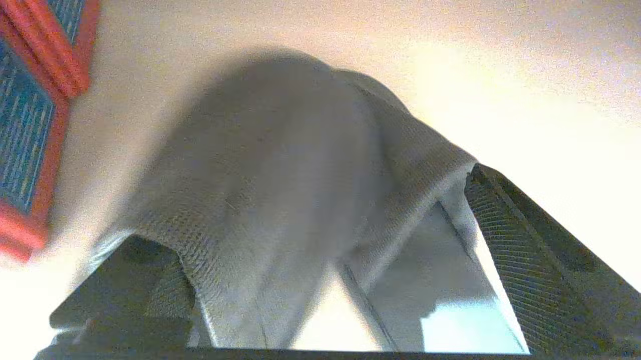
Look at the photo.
- closer one? the spot at (121, 186) / the spot at (606, 280)
= spot at (606, 280)
- How far is the spot at (28, 128) from me, looking through this camera (inches)?
= 6.8
- Give me the range from the camera to the spot at (208, 72). [inches]
= 10.2
- Depth of the spot at (390, 299) from the viewer (inches)?
= 7.9
